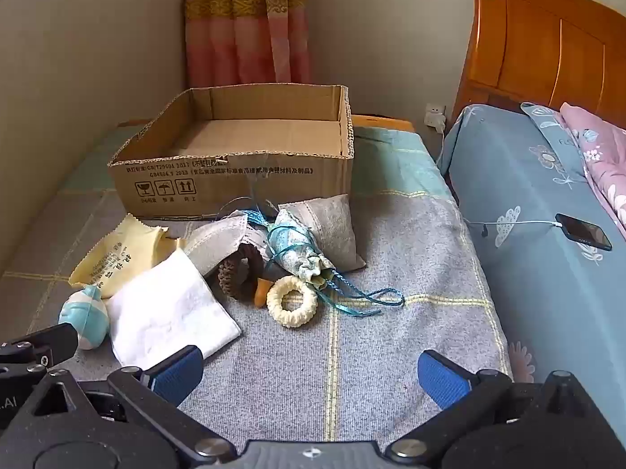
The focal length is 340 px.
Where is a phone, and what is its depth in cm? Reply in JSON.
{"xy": [580, 231], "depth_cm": 53.8}
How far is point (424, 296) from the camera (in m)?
0.28
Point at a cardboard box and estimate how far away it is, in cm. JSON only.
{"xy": [281, 140], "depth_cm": 43.7}
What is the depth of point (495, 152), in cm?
80.0
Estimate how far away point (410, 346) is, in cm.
25.1
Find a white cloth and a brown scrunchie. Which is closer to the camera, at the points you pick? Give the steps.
White cloth: at (167, 308), depth: about 25.0 cm
Brown scrunchie: at (244, 292), depth: about 27.7 cm
Compare the depths: 25.0 < 27.7
Closer to the camera: white cloth
